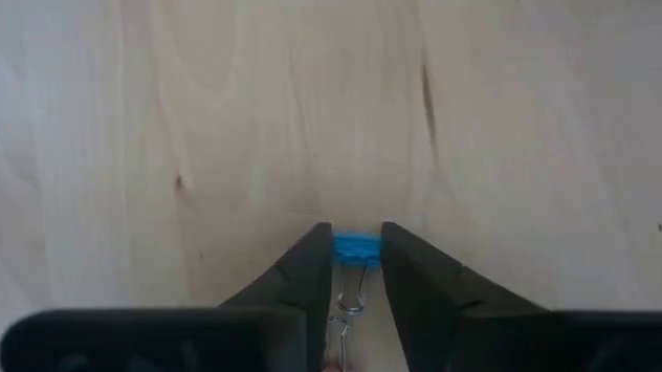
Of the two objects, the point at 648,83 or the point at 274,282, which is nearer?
the point at 274,282

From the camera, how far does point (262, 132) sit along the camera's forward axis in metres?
0.100

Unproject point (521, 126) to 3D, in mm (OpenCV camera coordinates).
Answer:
(55, -17, 98)

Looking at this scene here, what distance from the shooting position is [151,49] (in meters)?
0.103

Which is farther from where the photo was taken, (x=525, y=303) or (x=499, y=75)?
(x=499, y=75)

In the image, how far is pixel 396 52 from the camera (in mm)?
101

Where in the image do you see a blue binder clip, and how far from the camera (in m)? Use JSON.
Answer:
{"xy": [355, 246], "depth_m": 0.096}

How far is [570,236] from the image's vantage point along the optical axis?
9.5cm

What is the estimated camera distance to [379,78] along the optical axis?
0.329 ft

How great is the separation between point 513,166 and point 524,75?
0.027 meters

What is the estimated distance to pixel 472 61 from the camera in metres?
0.100

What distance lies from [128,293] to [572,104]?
5.54 inches

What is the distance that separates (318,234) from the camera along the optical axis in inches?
3.63

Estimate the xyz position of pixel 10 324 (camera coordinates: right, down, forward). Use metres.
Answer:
(-0.094, 0.041, 0.098)

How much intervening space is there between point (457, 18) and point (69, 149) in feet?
0.405

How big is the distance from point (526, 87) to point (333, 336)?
9.2 centimetres

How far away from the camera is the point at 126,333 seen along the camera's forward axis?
3.4cm
